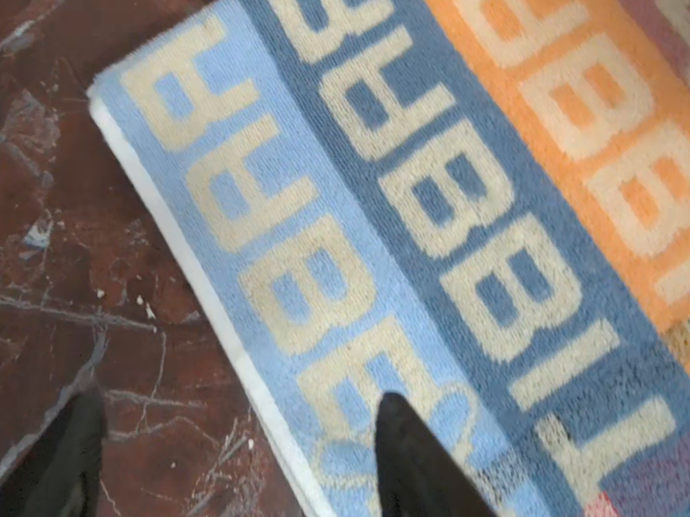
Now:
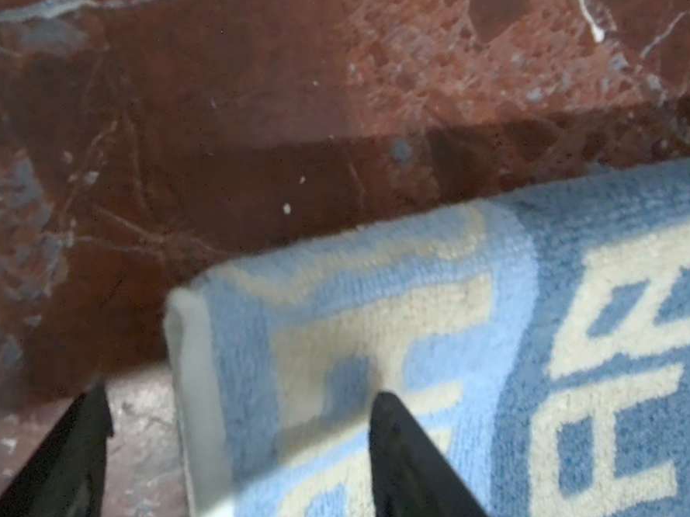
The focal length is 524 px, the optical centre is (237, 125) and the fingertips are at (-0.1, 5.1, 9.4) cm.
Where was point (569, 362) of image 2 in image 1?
[316, 50]
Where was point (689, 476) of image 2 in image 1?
[462, 88]
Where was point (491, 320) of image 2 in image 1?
[230, 35]
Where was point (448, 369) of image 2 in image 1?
[232, 74]
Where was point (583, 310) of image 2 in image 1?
[287, 15]
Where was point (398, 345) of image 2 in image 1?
[187, 64]
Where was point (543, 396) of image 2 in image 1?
[317, 77]
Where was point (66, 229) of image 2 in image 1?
[53, 113]
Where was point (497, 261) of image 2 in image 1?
[216, 8]
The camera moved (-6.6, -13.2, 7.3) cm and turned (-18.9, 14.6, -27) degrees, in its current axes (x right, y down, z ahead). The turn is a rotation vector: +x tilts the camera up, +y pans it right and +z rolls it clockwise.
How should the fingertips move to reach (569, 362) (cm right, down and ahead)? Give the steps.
In image 1: (316, 50)
Lens distortion: small
Corrected for the turn = (316, 50) rotated by (18.9, -14.6, 27) degrees = (257, -116)
Parallax in y = -116 − 362 = -478 px
Pixels from centre = -116 − 125 = -241 px
Depth = (focal length × move down − pixels from centre × move ahead) ÷ parallax = (524 × (-13.2) − (-241) × 7.3) ÷ (-478) = (-6916.8 − (-1759.3)) ÷ (-478) = -5157.5 ÷ (-478) = 10.8 cm
Right of the camera ≈ 6.9 cm
Down from the camera ≈ 4.6 cm
Offset = (right, down, depth) − fingertips = (6.9, 4.6, 10.8) − (-0.1, 5.1, 9.4) = (7.0, -0.5, 1.4) cm
Between the fingers? no
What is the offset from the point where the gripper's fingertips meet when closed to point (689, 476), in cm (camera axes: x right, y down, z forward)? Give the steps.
In image 1: (462, 88)
Lens distortion: small
Corrected for the turn = (462, 88) rotated by (18.9, -14.6, 27) degrees = (359, -4)
Parallax in y = -4 − 476 = -480 px
Pixels from centre = -4 − 125 = -129 px
Depth = (focal length × move down − pixels from centre × move ahead) ÷ parallax = (524 × (-13.2) − (-129) × 7.3) ÷ (-480) = (-6916.8 − (-941.7)) ÷ (-480) = -5975.1 ÷ (-480) = 12.4 cm
Right of the camera ≈ 10.7 cm
Down from the camera ≈ 7.7 cm
Offset = (right, down, depth) − fingertips = (10.7, 7.7, 12.4) − (-0.1, 5.1, 9.4) = (10.8, 2.6, 3.0) cm
Between the fingers? no
